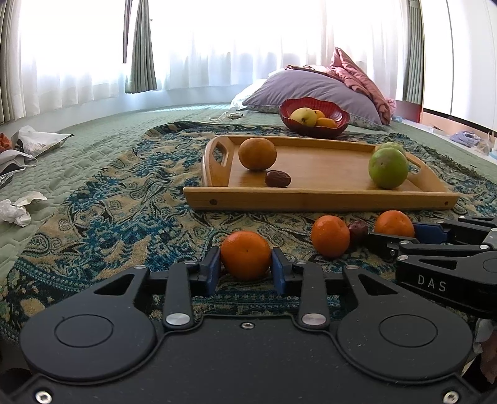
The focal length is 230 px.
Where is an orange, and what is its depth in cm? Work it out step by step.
Position in the image: (245, 255)
Edge pixels: (245, 230), (245, 281)
Size in pixels = 281 - 230 = 51 px
Actual size ~ 3.3 cm
Distance from the camera = focal length * actual size / size in pixels = 230 * 3.3 / 51 = 14.9 cm
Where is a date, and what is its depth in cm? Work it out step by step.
Position in the image: (277, 179)
Edge pixels: (265, 178), (291, 178)
Size in pixels = 291 - 265 = 26 px
Actual size ~ 3.2 cm
Distance from the camera = focal length * actual size / size in pixels = 230 * 3.2 / 26 = 28.3 cm
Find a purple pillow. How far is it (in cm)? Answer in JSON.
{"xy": [311, 90], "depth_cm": 97.9}
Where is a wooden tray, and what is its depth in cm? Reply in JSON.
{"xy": [320, 197], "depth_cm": 23.2}
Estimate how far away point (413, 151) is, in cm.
54.7
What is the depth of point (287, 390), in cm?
3.5
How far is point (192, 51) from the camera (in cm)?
149.0
